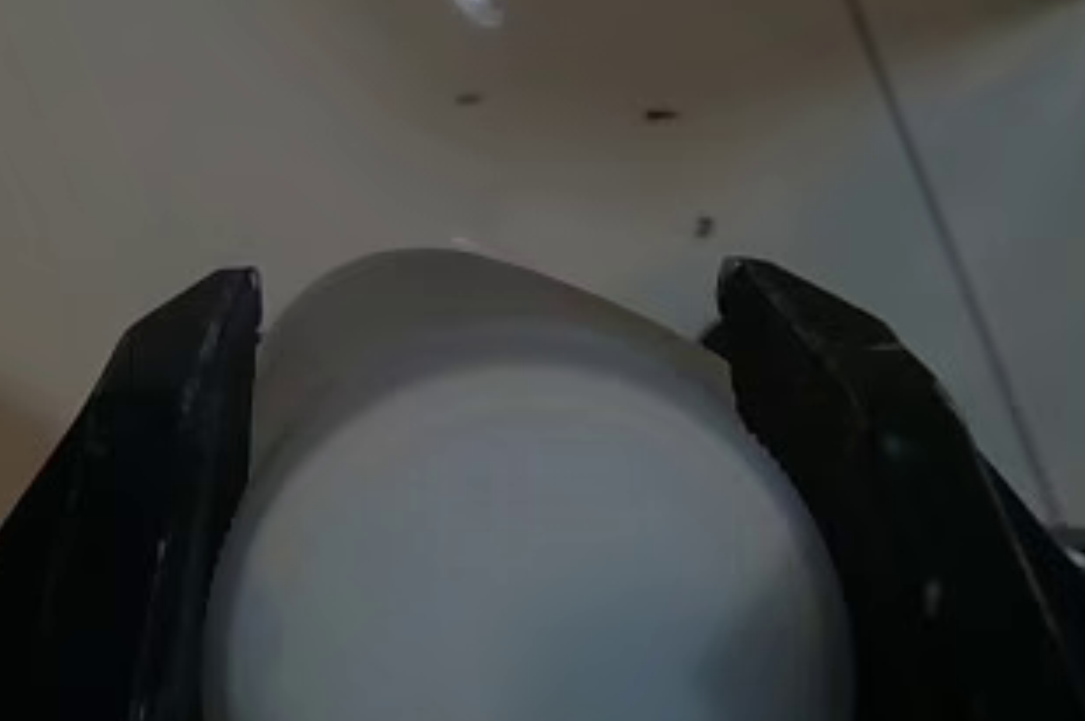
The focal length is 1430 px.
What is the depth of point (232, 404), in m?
0.088
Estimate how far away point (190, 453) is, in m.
0.081
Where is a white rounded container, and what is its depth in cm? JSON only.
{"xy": [516, 677], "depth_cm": 7.4}
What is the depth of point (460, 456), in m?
0.077
